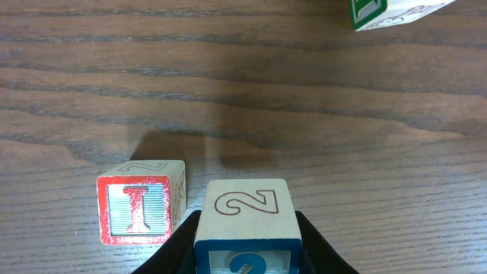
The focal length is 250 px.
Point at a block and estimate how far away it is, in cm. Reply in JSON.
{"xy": [247, 240], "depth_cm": 7.0}
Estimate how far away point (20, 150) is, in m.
0.125
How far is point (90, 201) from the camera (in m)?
0.130
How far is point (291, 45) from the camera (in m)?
0.125
